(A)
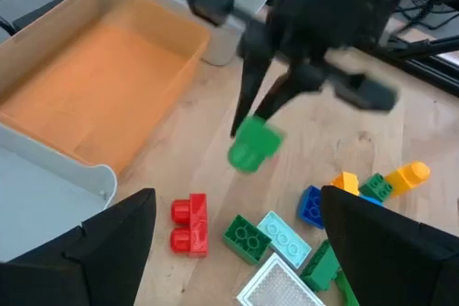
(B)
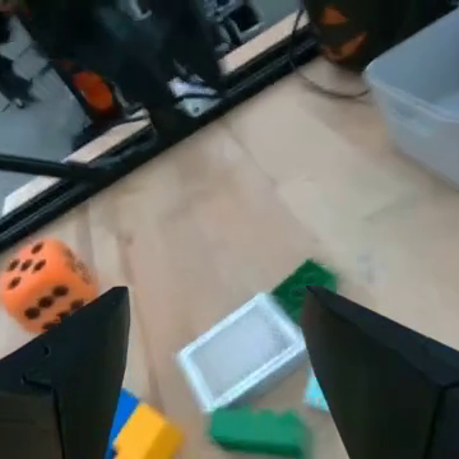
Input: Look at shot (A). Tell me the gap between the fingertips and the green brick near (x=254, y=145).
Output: approximately 13.8 centimetres
